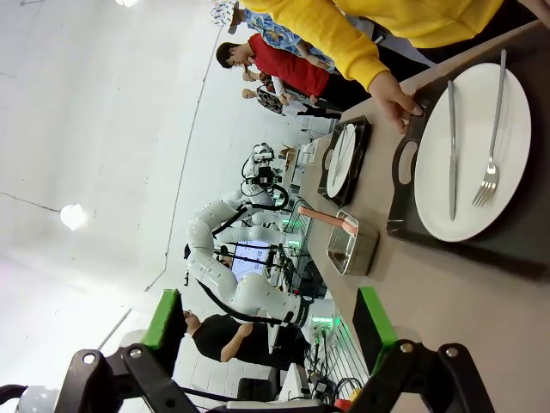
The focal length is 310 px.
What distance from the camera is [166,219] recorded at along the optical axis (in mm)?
4781

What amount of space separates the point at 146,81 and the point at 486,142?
4730mm

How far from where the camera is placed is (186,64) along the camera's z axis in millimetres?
4182

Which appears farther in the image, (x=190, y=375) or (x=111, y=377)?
(x=190, y=375)

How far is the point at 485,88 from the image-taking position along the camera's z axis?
354 mm

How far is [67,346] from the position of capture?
2495 mm

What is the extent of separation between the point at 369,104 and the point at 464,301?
723mm

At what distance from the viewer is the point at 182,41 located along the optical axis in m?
4.048

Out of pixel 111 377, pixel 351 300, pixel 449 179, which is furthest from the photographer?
pixel 351 300

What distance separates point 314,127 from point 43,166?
4532 mm

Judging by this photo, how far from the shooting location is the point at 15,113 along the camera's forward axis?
124.57 inches

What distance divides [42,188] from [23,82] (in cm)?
167.8

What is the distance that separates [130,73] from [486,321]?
492.5cm

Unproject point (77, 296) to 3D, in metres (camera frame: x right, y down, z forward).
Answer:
(-2.550, 1.072, 3.347)

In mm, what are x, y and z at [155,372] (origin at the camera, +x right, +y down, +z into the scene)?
(-37, 49, 82)

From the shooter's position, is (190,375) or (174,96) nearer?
(190,375)

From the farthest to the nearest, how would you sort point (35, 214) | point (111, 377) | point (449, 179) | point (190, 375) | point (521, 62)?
1. point (35, 214)
2. point (190, 375)
3. point (449, 179)
4. point (521, 62)
5. point (111, 377)

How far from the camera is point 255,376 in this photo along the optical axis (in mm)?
3237

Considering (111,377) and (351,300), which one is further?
(351,300)

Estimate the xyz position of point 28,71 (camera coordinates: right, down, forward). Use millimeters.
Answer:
(-3539, -2017, 3101)

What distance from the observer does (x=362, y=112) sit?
96.5 cm

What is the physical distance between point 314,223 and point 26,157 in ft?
14.904

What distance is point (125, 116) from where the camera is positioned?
415.2 centimetres
